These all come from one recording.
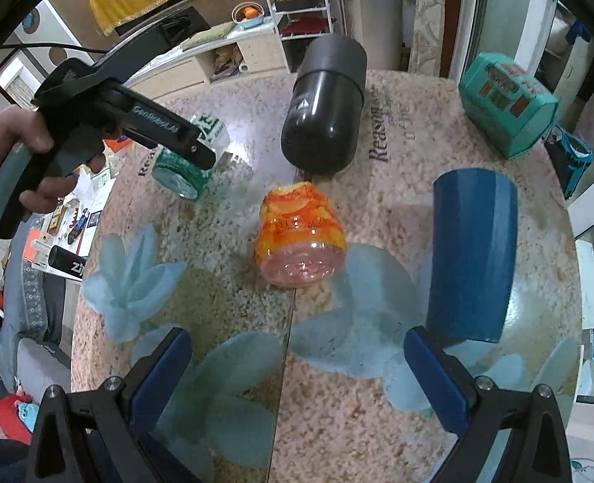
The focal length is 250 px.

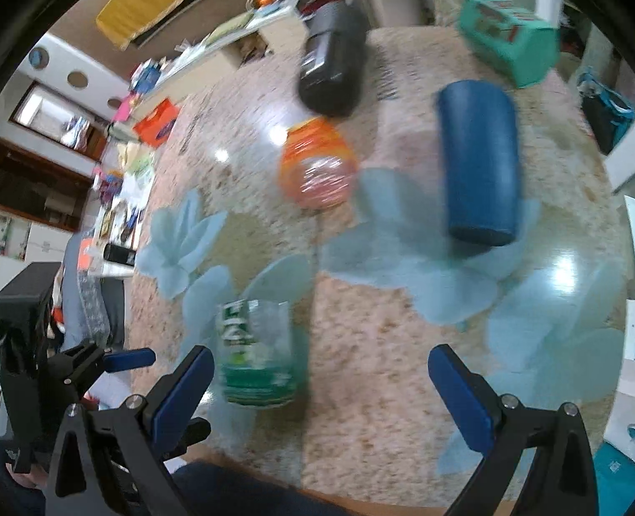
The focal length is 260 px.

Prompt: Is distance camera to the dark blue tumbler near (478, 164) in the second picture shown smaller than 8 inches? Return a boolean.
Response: true

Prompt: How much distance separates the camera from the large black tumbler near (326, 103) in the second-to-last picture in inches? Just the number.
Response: 7.5

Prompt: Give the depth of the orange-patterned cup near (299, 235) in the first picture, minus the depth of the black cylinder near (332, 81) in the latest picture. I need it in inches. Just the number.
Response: -1.6

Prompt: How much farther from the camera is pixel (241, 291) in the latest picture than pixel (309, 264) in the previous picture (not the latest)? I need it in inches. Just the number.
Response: 3.0

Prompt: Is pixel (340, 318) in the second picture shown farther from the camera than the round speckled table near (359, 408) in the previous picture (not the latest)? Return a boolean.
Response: true

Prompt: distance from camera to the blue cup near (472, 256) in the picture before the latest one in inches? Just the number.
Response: 5.1

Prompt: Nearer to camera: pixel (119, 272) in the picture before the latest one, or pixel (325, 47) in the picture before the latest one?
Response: pixel (325, 47) in the picture before the latest one

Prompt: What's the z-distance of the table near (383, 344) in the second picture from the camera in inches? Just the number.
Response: 7.4

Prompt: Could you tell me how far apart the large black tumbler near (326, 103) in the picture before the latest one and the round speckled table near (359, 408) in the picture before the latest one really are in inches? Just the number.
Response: 9.8

